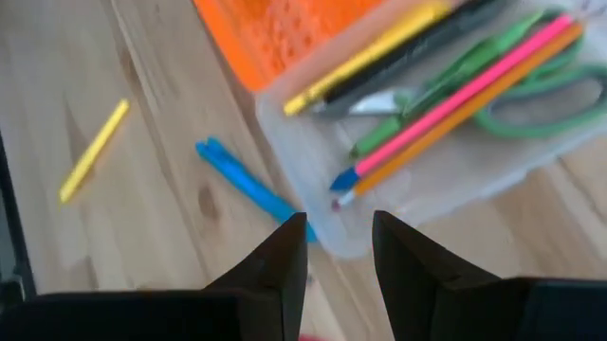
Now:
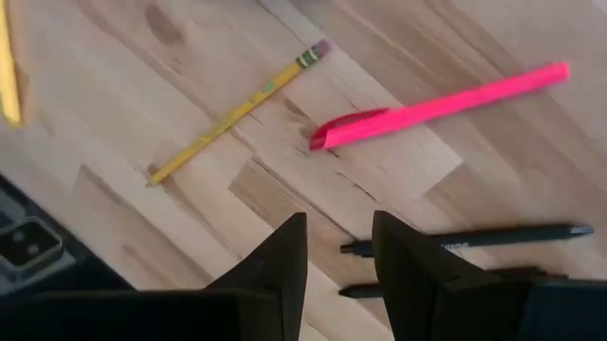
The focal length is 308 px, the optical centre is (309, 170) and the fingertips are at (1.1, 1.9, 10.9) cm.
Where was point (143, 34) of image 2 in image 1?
[191, 201]
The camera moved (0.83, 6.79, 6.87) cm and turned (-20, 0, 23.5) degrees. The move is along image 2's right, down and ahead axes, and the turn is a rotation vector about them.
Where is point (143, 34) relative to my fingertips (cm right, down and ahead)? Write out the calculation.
Match in image 1: (191, 201)
Lens distortion: small
With the camera's turn undone = (191, 201) rotated by (20, 0, -23.5) degrees = (191, 140)
Shift in y = 140 − 34 = 106 px
Pixels from centre = 140 − 170 = -30 px
Depth = (focal length × move down − pixels from centre × move ahead) ÷ shift = (308 × 6.79 − (-30) × 6.87) ÷ 106 = (2091.32 − (-206.1)) ÷ 106 = 2297.42 ÷ 106 = 21.7 cm
Right of the camera ≈ -11.8 cm
Down from the camera ≈ -9.8 cm
From the fingertips = (right, down, depth) − fingertips = (-11.8, -9.8, 21.7) − (1.1, 1.9, 10.9) = (-12.9, -11.7, 10.8) cm
Between the fingers? no
